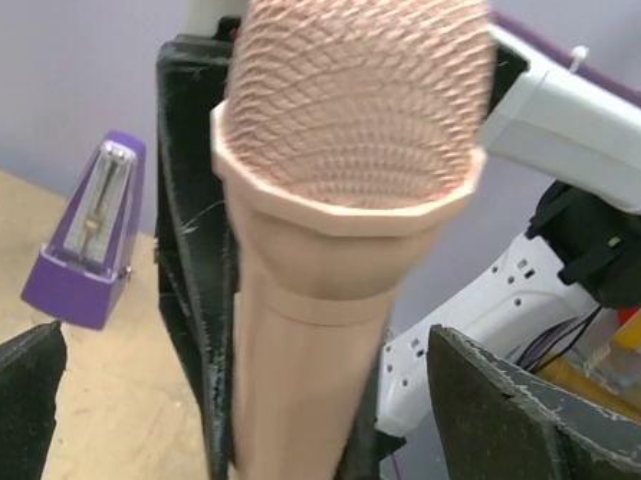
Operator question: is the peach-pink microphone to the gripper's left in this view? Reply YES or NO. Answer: NO
